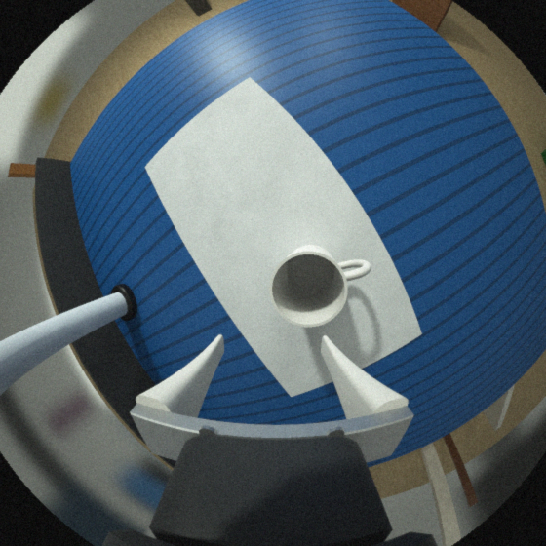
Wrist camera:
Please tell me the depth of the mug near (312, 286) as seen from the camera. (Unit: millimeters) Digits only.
298
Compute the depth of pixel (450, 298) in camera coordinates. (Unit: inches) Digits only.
10.0
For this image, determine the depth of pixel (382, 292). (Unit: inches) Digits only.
11.1
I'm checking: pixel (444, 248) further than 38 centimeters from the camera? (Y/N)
N
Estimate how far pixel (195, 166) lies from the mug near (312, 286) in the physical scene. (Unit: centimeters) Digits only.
28.4
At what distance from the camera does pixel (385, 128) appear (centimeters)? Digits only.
22.9
